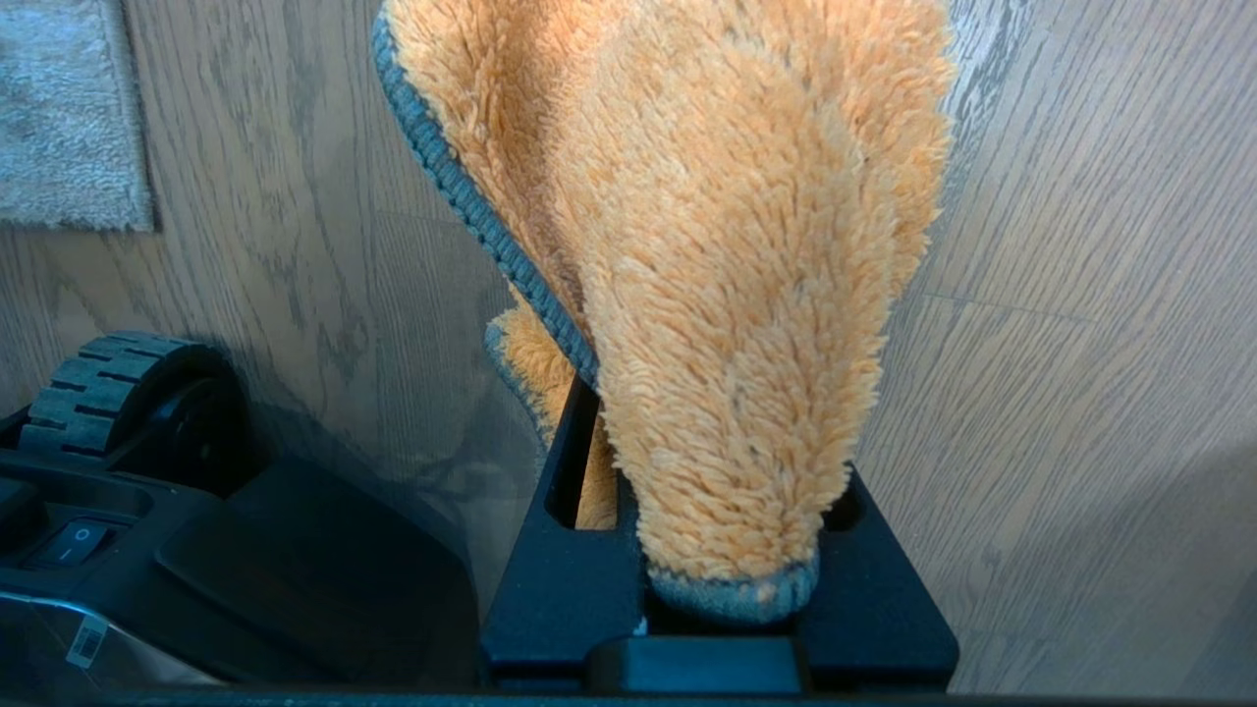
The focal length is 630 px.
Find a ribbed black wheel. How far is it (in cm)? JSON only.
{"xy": [133, 366], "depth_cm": 38.8}
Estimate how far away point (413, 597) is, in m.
0.45
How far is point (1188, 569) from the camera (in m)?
0.48
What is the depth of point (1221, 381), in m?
0.41
